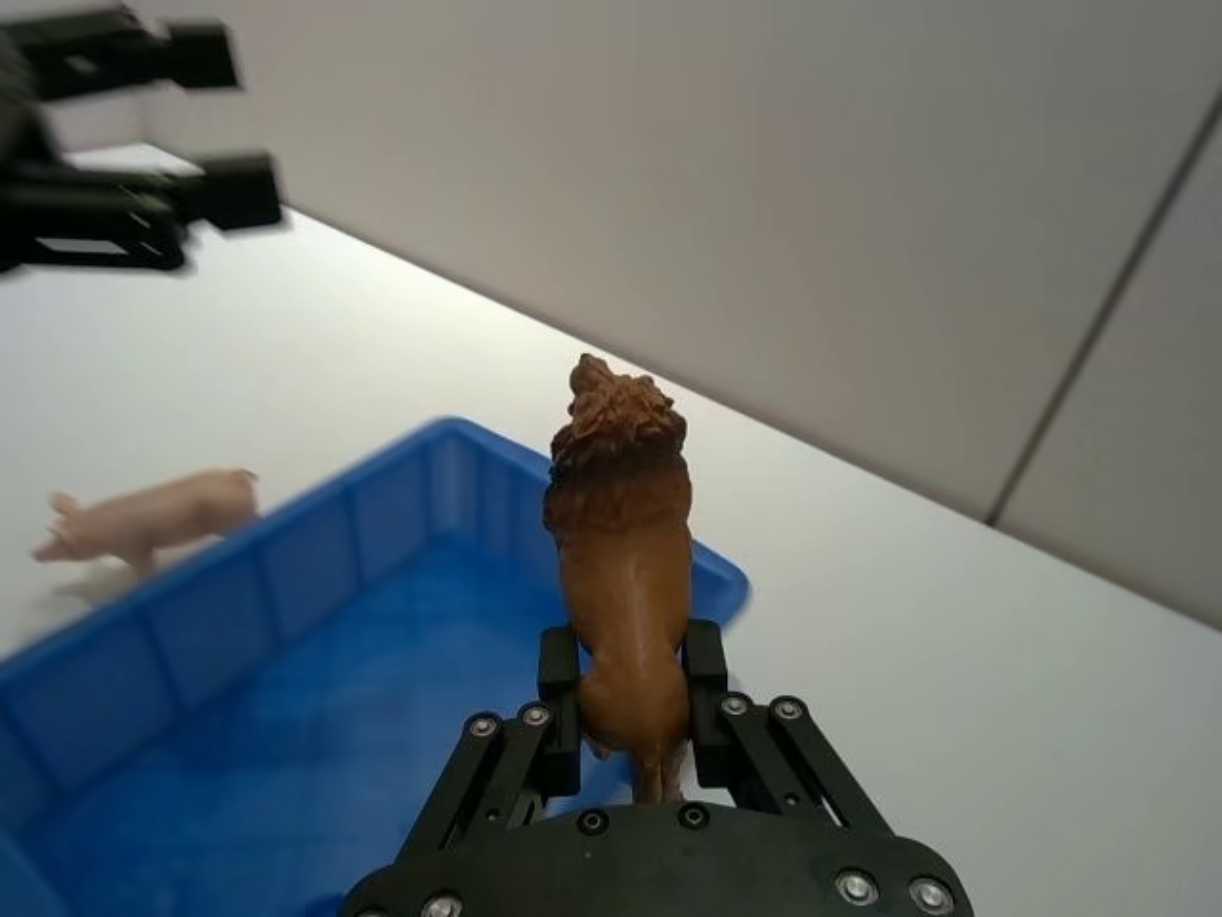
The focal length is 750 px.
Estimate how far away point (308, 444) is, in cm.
47.5
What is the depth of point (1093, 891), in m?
0.300
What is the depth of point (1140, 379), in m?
0.396
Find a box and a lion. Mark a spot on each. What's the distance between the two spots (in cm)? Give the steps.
Box: at (327, 524), depth: about 33.2 cm
Lion: at (621, 554), depth: about 16.0 cm
Offset in the image plane: about 12.7 cm
Depth offset = 33.2 - 16.0 = 17.2 cm
Distance = sqrt(offset in the image plane^2 + depth offset^2) = sqrt(12.7^2 + 17.2^2) = 21.4 cm
